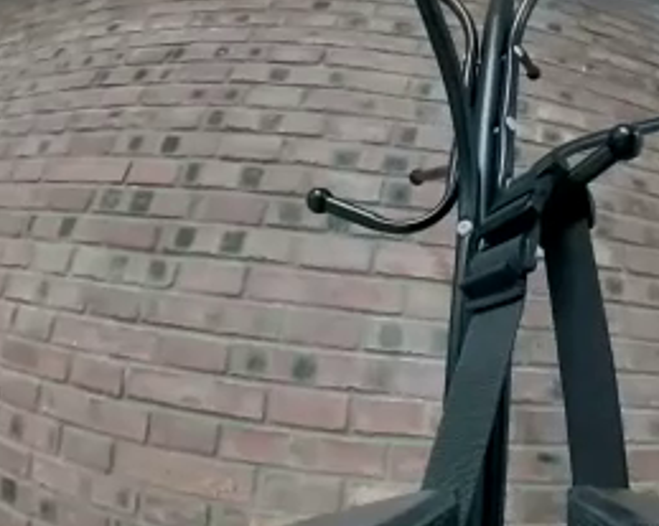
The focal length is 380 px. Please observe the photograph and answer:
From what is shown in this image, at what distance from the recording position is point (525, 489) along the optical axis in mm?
433

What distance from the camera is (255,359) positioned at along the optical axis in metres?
0.584

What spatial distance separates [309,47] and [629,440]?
952 millimetres

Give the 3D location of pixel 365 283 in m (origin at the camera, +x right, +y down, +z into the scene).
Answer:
(0.051, 0.030, 0.589)

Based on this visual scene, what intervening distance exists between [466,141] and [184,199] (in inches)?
22.23

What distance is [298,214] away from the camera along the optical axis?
0.653 m

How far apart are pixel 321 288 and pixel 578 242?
1.488 feet

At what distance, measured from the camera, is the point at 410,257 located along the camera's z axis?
589 mm

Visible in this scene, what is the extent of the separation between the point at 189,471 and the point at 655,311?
0.776m

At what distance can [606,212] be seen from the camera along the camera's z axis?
0.550 metres

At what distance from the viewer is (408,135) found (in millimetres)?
674

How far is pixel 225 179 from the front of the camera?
0.708m

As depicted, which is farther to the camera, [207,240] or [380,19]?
[380,19]

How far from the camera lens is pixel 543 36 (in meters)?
0.733

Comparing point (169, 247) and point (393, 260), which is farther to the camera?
point (169, 247)

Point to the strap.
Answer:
[479,354]

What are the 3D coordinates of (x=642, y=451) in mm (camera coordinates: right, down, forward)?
(445, 292, 400)

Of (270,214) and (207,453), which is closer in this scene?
(207,453)
